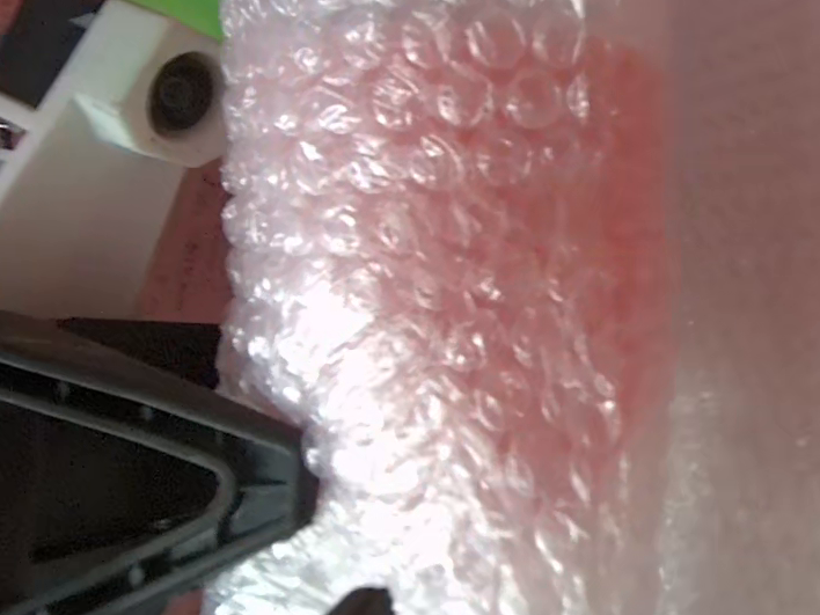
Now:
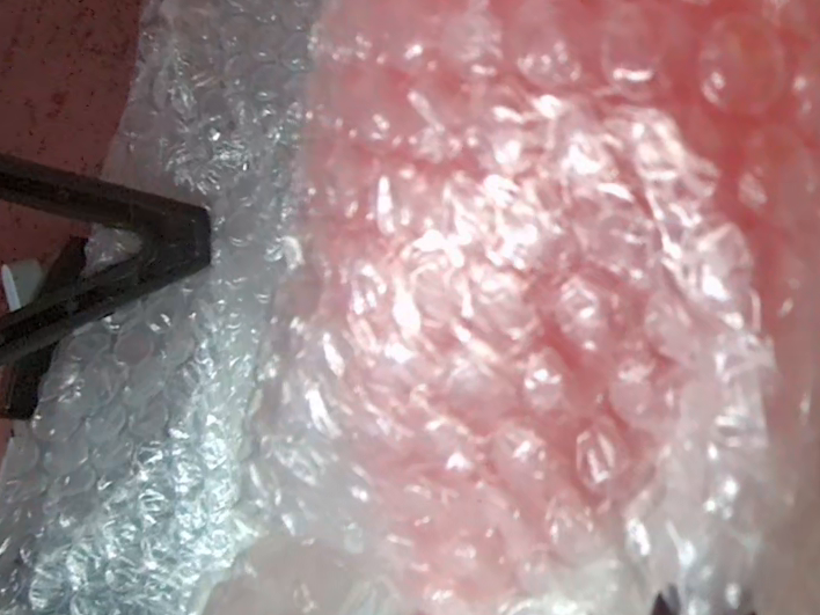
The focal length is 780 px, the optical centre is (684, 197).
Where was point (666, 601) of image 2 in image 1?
moved
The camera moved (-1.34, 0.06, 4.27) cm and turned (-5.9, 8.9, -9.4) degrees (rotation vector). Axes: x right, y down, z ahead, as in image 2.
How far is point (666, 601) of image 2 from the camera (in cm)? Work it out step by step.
In image 1: it moved, so can't triangulate
Depth ≈ 8.4 cm
